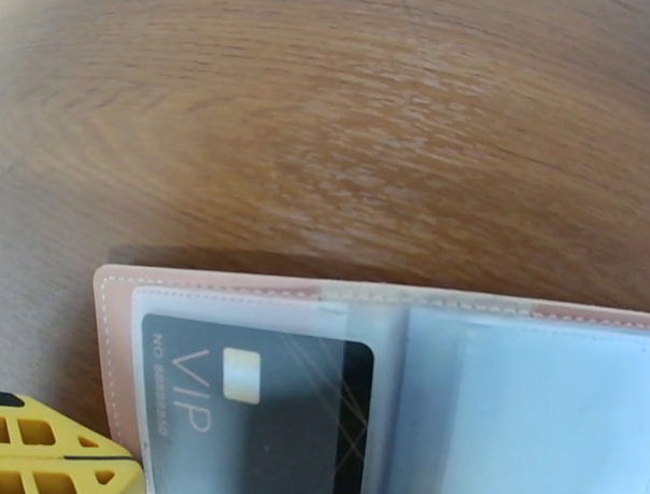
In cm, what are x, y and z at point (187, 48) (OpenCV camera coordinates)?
(-3.4, -5.1, 10.3)

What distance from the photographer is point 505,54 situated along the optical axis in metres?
0.086

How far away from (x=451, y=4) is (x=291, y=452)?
0.345 ft

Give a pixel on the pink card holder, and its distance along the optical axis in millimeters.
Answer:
(114, 348), 108 millimeters

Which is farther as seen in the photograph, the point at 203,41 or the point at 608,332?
the point at 203,41

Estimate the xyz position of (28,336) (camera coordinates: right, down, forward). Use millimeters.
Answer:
(-95, 26, 120)

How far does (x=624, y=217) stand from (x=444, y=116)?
45mm

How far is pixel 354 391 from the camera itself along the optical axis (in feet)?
0.287

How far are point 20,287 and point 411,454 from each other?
0.125 m

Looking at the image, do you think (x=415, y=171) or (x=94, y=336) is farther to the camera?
(x=94, y=336)

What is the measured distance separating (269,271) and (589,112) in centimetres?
8.0

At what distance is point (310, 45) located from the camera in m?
0.096

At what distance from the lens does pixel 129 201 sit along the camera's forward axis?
0.354ft

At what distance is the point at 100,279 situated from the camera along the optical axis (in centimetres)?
11.0

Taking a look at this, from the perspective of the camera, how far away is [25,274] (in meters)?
0.119

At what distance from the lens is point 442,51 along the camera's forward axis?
0.089m

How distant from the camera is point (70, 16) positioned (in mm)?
114

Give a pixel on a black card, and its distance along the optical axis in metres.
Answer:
(285, 423), 0.090 metres

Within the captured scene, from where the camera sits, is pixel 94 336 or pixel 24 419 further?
pixel 94 336
